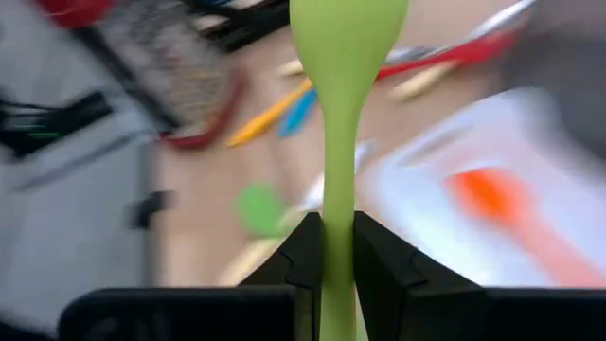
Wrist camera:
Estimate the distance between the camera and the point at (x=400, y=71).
About 0.373 meters

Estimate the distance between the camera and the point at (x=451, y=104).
About 0.333 meters

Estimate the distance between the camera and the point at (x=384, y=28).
About 0.096 meters

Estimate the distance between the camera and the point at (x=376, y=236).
About 0.083 meters

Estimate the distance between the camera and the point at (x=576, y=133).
About 0.274 meters

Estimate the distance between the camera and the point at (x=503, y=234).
About 0.251 meters

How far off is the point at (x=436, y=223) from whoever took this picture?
About 0.272 meters

